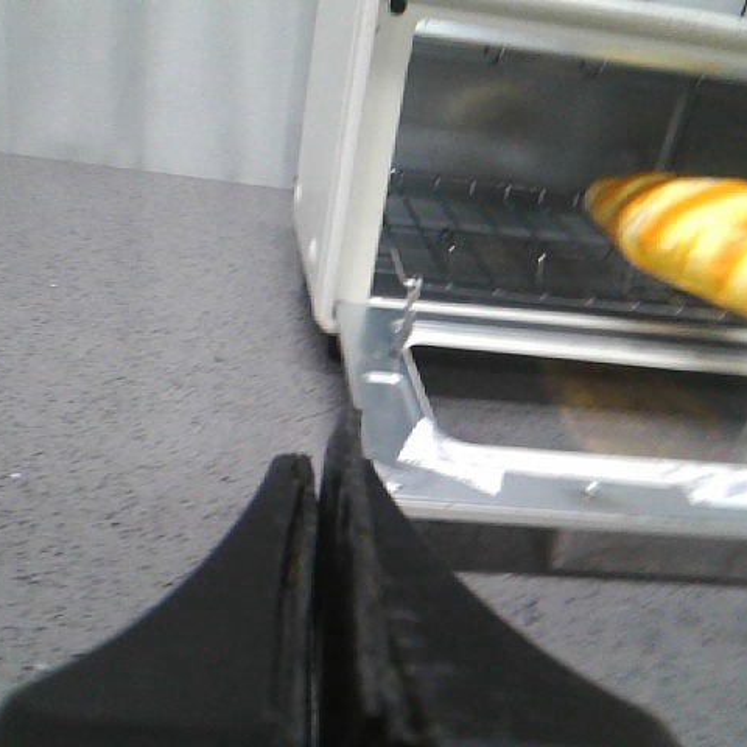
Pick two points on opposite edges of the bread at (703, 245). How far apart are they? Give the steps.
True span ≈ 6.1 cm
Edge pixels: (685, 288), (734, 179)
Apparent span = √((734 - 685)² + (288 - 179)²) = 120 px
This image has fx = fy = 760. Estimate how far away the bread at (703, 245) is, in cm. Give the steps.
Distance = focal length · true span / apparent span = 760 · 6.1 / 120 = 38.6 cm
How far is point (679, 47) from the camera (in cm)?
35.4
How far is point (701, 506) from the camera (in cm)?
28.5
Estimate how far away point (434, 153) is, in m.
0.599
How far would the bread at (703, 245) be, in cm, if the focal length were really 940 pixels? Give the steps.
Distance = focal length · true span / apparent span = 940 · 6.1 / 120 = 47.8 cm
